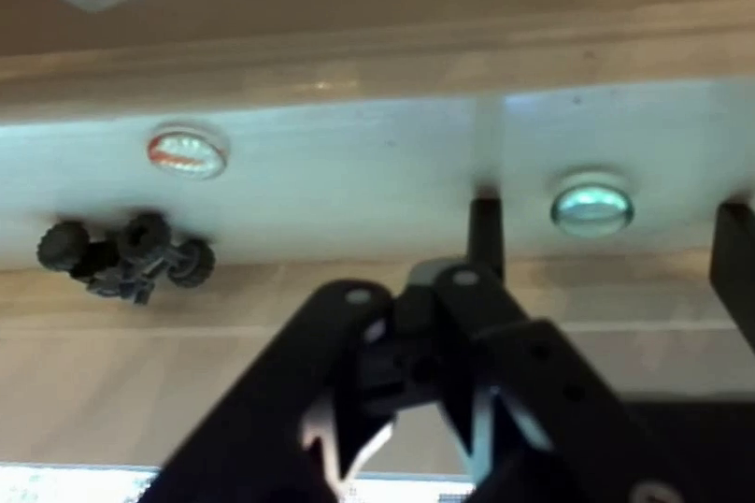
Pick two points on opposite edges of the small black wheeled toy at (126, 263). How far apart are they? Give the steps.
True size ≈ 2.1 cm
Opposite edges: (122, 226), (131, 301)
Size in pixels = sqrt((131 - 122)^2 + (301 - 226)^2) = 76 px
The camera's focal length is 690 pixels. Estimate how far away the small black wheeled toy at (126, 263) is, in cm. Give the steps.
Depth = focal length * true size / size in pixels = 690 * 2.1 / 76 = 19.1 cm
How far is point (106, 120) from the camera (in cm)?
14.1
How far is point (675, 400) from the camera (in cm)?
9.7
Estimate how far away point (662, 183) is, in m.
0.15
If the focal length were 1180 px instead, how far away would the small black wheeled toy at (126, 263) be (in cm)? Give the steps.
Depth = focal length * true size / size in pixels = 1180 * 2.1 / 76 = 32.6 cm
